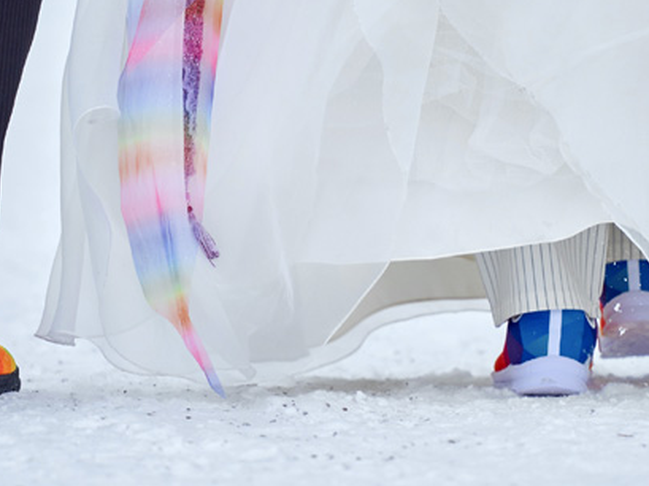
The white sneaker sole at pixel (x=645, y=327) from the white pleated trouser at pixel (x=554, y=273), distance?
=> 4.9 inches
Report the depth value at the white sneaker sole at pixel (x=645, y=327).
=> 46.7 inches
